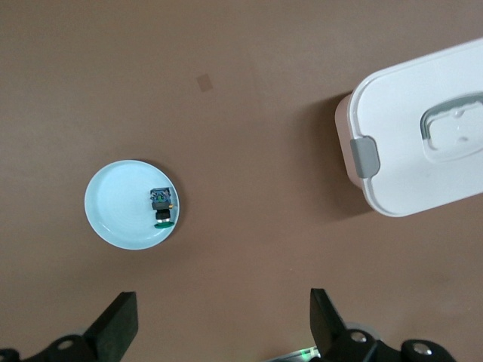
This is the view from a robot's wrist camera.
- the blue plate located at (106, 219) span across: 19 centimeters
- the blue plate located at (106, 219) distance from viewpoint: 60 centimeters
- lens-to-box located at (423, 142) distance: 45 centimeters
- true distance the blue plate located at (106, 219) to the box located at (423, 142): 59 centimeters
